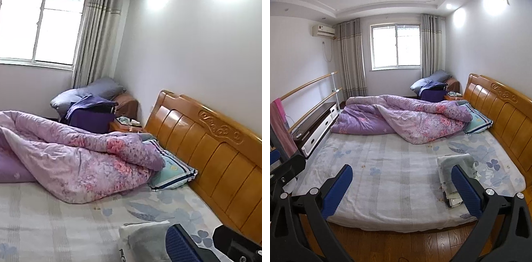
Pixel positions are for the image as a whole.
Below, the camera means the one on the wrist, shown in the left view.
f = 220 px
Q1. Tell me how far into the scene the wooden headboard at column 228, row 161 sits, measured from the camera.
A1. About 145.8cm from the camera.

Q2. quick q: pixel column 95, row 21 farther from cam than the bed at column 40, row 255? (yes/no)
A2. Yes

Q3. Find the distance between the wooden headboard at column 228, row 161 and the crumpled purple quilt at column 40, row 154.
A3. I'd say 124.6cm.

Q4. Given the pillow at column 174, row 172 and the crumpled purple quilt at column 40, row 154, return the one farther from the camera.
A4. The pillow is farther.

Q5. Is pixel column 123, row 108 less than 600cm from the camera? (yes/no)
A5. Yes

